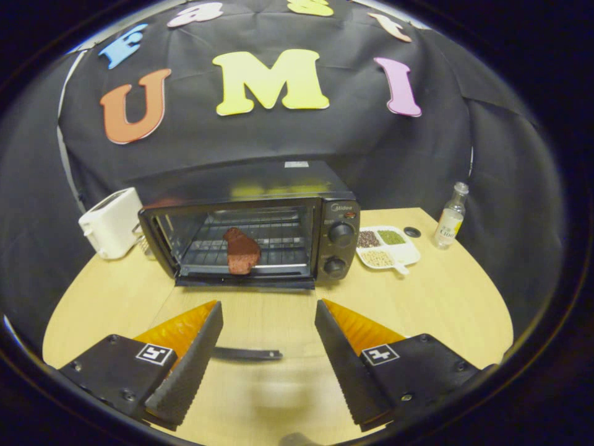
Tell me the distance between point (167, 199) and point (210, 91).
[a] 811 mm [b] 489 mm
[b] 489 mm
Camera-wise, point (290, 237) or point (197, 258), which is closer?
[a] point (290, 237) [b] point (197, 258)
[b] point (197, 258)
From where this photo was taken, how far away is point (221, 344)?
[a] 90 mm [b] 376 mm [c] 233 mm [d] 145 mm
[c] 233 mm
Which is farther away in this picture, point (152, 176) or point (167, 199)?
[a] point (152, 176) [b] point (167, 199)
[a] point (152, 176)
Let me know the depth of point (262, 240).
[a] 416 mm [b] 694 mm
[a] 416 mm
